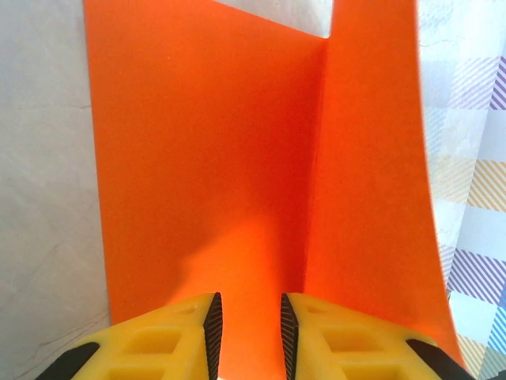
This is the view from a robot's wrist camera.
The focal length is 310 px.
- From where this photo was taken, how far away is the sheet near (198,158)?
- Approximately 9.4 cm.
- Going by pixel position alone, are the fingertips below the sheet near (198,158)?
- Yes.
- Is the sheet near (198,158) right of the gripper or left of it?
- The answer is left.
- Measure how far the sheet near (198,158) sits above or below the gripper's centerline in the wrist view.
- It's 4.0 cm up.
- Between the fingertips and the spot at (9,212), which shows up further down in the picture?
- In the picture, the fingertips appear further down.
